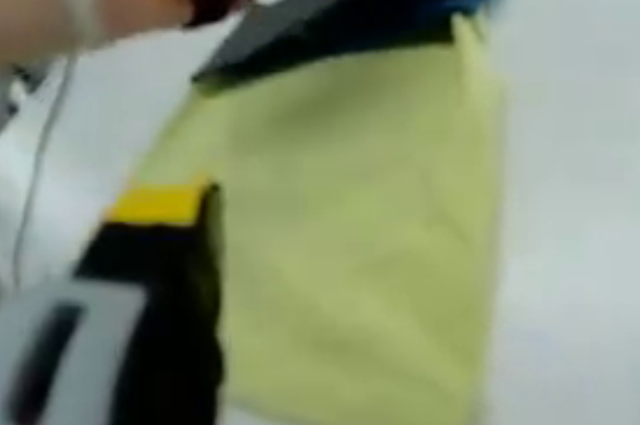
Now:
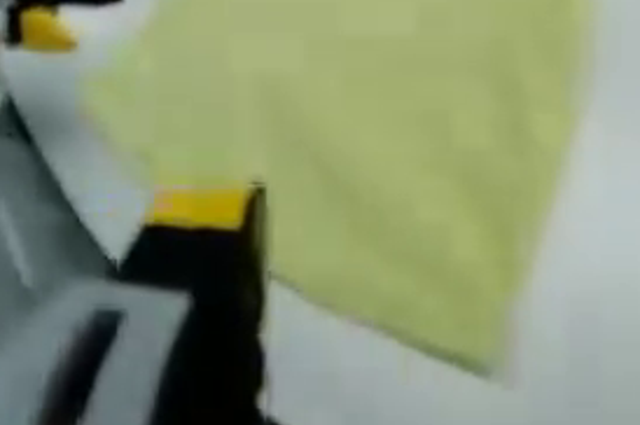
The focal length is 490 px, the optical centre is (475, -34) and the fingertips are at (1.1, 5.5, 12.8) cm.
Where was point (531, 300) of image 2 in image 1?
[488, 381]
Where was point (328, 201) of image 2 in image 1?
[286, 332]
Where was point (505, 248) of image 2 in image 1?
[455, 336]
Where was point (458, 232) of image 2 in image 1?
[408, 332]
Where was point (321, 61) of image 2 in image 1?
[261, 206]
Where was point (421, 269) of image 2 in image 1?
[375, 373]
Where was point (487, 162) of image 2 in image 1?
[422, 260]
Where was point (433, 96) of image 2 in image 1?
[362, 212]
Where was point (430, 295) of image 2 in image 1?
[390, 396]
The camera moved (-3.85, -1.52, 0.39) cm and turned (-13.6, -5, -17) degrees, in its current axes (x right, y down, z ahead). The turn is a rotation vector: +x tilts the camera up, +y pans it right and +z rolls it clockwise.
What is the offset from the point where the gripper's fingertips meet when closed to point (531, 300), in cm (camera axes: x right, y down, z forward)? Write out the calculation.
In image 1: (488, 381)
Lens distortion: too large to triangulate
Estimated depth ≈ 14.3 cm
Right of the camera ≈ 2.0 cm
Down from the camera ≈ 11.8 cm
Offset = (right, down, depth) − fingertips = (2.0, 11.8, 14.3) − (1.1, 5.5, 12.8) = (0.9, 6.3, 1.5) cm
If I closed now, would that point be between the fingertips? no
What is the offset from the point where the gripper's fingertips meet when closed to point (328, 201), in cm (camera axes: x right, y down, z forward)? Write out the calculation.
In image 1: (286, 332)
Lens distortion: too large to triangulate
Estimated depth ≈ 19.2 cm
Right of the camera ≈ -6.5 cm
Down from the camera ≈ 10.4 cm
Offset = (right, down, depth) − fingertips = (-6.5, 10.4, 19.2) − (1.1, 5.5, 12.8) = (-7.6, 4.9, 6.4) cm
If I closed now, would that point be between the fingertips? no
